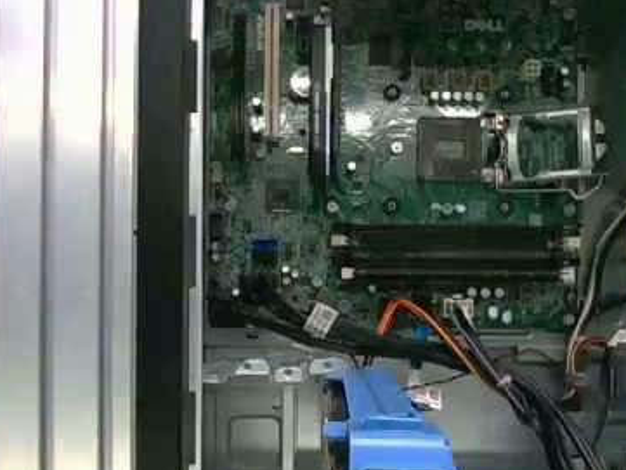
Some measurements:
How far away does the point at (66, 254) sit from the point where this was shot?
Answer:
47 cm.
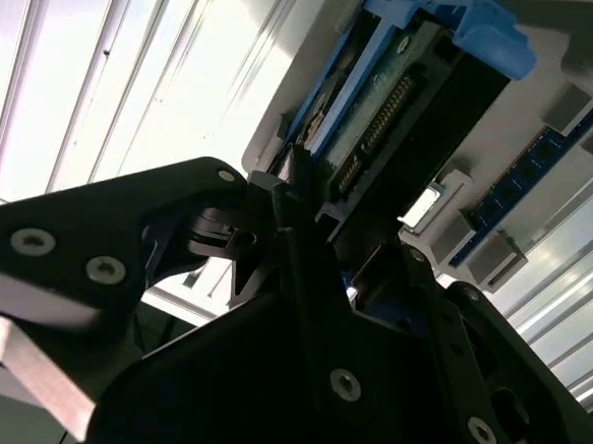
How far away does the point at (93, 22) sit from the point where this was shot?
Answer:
23 cm.
